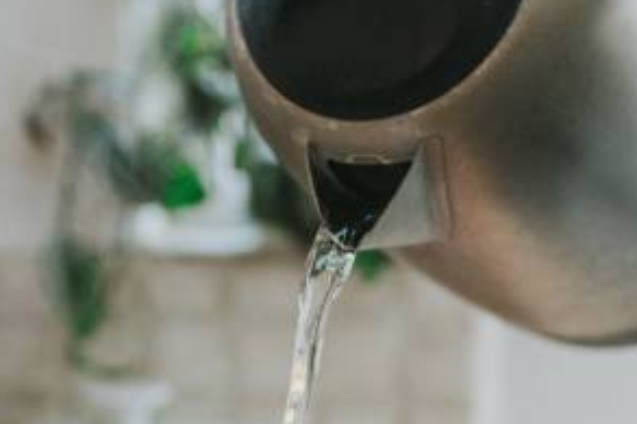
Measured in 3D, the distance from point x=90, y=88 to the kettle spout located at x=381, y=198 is 2 feet.
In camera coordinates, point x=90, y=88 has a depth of 4 feet.
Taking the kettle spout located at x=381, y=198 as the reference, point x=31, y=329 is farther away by 2 feet.
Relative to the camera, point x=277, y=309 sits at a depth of 4 feet.
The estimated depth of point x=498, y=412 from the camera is 4 feet.
